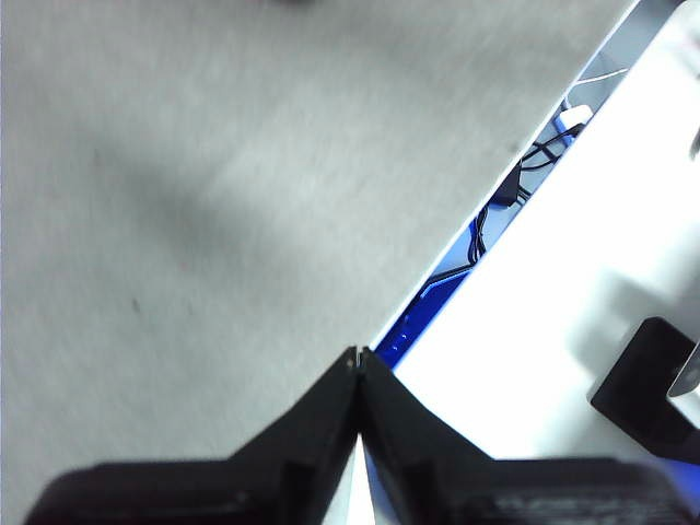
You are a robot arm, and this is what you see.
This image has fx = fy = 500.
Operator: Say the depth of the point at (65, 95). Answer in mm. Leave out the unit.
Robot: 398
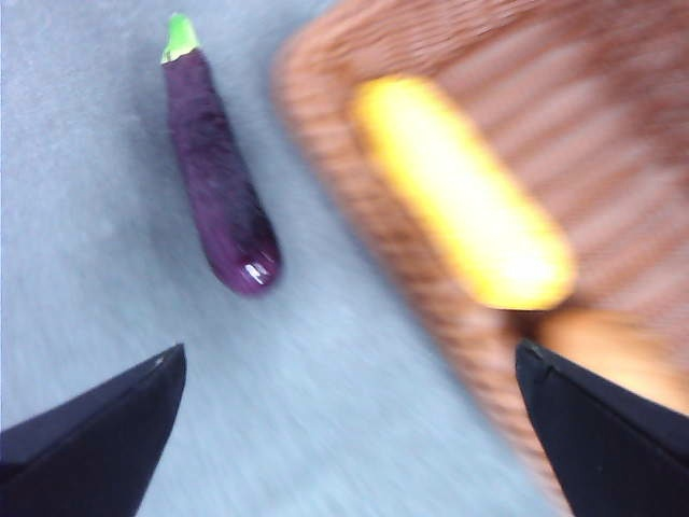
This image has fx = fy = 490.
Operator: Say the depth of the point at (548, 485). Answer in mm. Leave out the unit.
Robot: 294
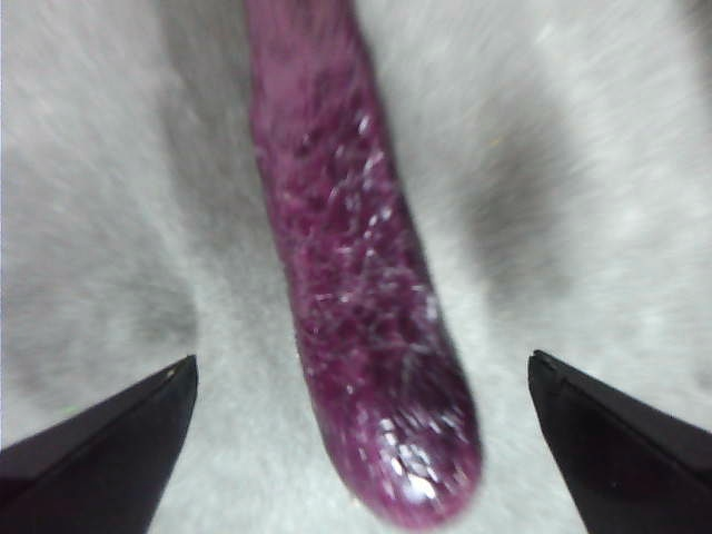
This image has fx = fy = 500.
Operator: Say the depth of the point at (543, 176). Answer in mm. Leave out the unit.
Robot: 150
